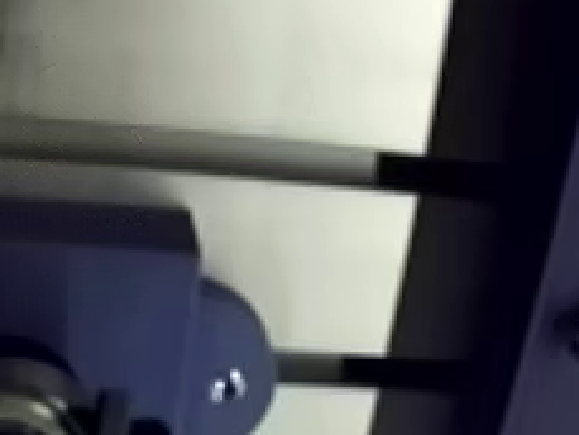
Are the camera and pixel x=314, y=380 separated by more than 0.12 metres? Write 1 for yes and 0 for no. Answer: 1
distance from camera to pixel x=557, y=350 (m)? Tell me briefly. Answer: That's 0.230 metres.
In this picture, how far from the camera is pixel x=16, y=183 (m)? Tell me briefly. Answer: I'd estimate 0.200 metres.
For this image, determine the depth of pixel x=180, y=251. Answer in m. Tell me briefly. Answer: Maybe 0.187 metres.
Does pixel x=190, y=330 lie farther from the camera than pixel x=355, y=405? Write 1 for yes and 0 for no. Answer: 0
